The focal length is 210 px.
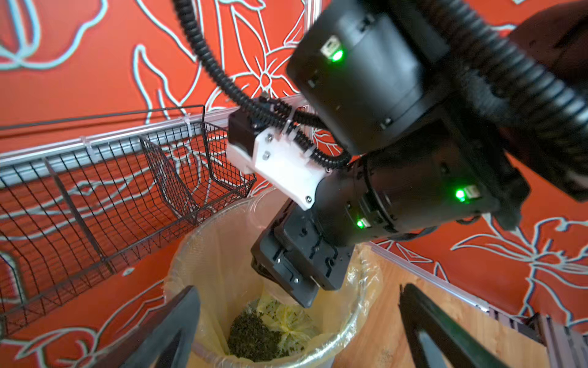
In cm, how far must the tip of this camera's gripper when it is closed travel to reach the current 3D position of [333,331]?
15.6

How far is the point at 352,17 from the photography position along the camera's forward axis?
0.08 meters

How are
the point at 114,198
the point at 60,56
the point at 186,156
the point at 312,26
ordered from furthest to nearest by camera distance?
1. the point at 186,156
2. the point at 114,198
3. the point at 60,56
4. the point at 312,26

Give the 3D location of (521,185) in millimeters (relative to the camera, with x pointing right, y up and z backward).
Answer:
(113, -4, -104)

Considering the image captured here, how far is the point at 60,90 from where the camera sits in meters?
0.27

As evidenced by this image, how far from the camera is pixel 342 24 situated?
0.270ft

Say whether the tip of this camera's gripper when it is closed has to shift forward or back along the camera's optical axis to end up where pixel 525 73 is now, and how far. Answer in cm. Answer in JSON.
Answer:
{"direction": "back", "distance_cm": 3.0}

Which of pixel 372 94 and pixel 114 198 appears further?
pixel 114 198

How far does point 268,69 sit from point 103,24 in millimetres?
328

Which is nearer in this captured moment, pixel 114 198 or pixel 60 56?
pixel 60 56

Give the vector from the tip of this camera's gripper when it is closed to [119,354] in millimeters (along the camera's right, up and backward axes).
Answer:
(-52, 2, 35)

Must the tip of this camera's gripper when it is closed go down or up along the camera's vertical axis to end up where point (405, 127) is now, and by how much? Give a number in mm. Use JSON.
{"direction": "up", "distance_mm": 72}

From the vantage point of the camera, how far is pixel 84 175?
0.31 meters

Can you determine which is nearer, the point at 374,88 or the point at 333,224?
the point at 374,88

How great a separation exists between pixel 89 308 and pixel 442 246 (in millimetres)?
851

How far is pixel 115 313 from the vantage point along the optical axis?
424 millimetres

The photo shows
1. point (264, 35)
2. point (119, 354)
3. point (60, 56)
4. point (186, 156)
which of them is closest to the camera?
point (119, 354)

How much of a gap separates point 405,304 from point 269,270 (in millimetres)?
97

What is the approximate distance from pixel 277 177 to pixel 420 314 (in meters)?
0.11

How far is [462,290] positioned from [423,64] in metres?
0.75

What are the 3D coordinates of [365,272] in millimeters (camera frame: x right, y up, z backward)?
(87, -113, -265)

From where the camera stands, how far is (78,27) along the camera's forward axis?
0.27 m

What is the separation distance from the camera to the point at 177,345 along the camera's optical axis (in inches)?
3.25

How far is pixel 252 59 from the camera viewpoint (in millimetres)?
495

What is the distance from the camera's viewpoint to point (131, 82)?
330 millimetres

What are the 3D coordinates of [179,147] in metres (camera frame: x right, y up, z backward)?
(-0.240, 0.058, -0.418)
